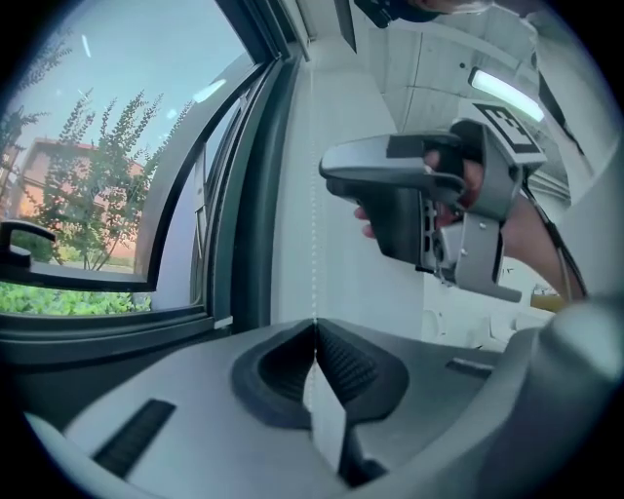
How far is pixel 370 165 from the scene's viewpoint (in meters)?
0.09

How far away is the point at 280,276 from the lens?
0.755ft

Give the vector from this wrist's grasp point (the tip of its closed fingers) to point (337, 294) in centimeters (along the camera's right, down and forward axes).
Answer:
(2.8, 1.4, 9.4)

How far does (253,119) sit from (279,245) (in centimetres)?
25.3

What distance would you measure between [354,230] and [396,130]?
0.22 meters

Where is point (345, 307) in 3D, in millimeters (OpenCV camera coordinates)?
(47, 84, 198)

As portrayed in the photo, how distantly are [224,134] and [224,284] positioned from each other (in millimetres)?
369

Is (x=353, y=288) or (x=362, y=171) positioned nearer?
(x=362, y=171)

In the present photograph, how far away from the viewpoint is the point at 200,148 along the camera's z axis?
9.98 inches

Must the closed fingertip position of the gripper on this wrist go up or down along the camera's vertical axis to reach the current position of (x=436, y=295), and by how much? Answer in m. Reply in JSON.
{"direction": "down", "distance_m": 0.493}

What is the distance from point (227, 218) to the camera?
186 millimetres

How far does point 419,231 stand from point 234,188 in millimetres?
238

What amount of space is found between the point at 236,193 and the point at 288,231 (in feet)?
0.33

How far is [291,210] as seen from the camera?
24.4cm

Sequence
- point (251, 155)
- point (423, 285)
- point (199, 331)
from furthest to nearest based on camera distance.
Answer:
1. point (251, 155)
2. point (423, 285)
3. point (199, 331)

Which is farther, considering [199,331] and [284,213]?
[284,213]

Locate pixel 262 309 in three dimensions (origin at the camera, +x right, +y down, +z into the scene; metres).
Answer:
(-0.073, 0.090, 0.201)

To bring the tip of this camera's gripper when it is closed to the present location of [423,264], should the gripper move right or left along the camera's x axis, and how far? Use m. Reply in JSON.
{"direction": "right", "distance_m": 0.091}

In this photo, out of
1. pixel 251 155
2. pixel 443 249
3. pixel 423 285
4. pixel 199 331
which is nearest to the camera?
pixel 443 249

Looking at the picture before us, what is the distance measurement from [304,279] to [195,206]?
236 millimetres

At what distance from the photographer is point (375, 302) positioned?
188 millimetres

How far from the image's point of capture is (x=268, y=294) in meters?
0.22

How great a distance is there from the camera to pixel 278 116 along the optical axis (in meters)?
0.25

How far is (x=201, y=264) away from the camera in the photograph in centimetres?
18.4

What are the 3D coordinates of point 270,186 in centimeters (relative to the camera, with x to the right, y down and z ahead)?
(-7.1, -10.5, 23.3)

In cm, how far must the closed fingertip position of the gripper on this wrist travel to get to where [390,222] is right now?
9.7

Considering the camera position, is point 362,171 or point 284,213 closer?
point 362,171
